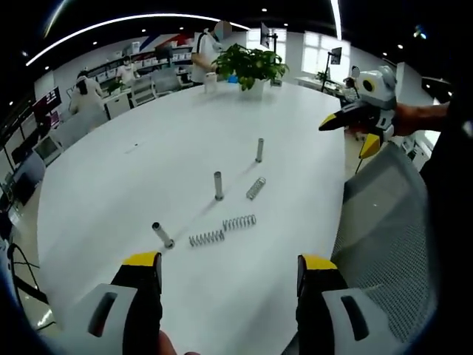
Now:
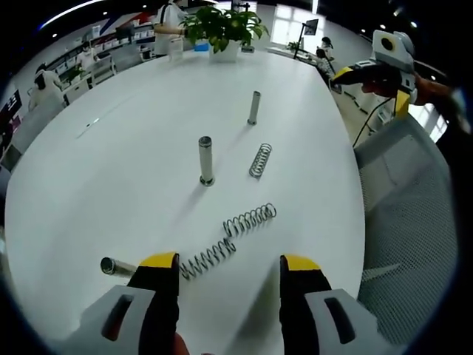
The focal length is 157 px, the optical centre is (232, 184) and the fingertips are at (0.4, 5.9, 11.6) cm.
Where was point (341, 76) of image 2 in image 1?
[325, 123]
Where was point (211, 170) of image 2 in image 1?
[221, 191]
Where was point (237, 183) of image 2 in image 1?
[237, 202]
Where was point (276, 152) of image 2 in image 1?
[269, 184]
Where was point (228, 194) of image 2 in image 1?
[230, 208]
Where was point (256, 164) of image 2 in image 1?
[252, 190]
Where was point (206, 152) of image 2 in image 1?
[217, 180]
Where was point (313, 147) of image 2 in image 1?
[303, 181]
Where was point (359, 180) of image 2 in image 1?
[339, 209]
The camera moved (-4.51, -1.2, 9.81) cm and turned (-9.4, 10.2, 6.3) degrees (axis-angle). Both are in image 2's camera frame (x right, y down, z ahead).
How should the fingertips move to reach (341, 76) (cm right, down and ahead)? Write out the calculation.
In image 1: (325, 123)
Lens distortion: too large to triangulate
Estimated depth: about 14.6 cm
Right of the camera: about 15.9 cm
Down from the camera: about -15.8 cm
Offset = (right, down, depth) - fingertips = (15.9, -15.8, 14.6) - (0.4, 5.9, 11.6) = (15.5, -21.7, 3.0) cm
If I closed now, would that point be between the fingertips? no
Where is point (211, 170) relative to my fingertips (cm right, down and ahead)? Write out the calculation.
In image 1: (221, 191)
Lens distortion: small
With the camera's turn undone = (221, 191) rotated by (9.4, -10.2, -6.3) degrees = (192, 168)
Shift in x = 192 - 211 = -19 px
Pixels from centre = 192 - 232 = -40 px
Depth = (focal length * move right - pixels from centre * move ahead) / shift = (157 * (-4.51) - (-40) * 9.81) / (-19) = (-708.07 - (-392.4)) / (-19) = -315.67 / (-19) = 16.6 cm
Right of the camera = (x - centre x) * depth / focal length = (211 - 232) * 16.6 / 157 = -2.2 cm
Down from the camera = (y - centre y) * depth / focal length = (170 - 184) * 16.6 / 157 = -1.5 cm
Offset = (right, down, depth) - fingertips = (-2.2, -1.5, 16.6) - (0.4, 5.9, 11.6) = (-2.6, -7.4, 5.0) cm
If I closed now, would that point be between the fingertips? no
